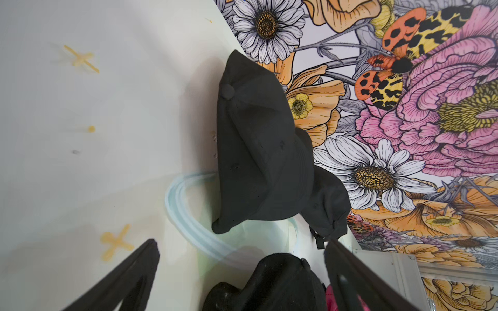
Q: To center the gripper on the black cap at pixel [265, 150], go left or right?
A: Right
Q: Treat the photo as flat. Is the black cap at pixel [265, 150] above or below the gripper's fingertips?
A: Above
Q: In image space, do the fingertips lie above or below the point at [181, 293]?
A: Above
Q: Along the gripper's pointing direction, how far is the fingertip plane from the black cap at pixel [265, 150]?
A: 0.087m
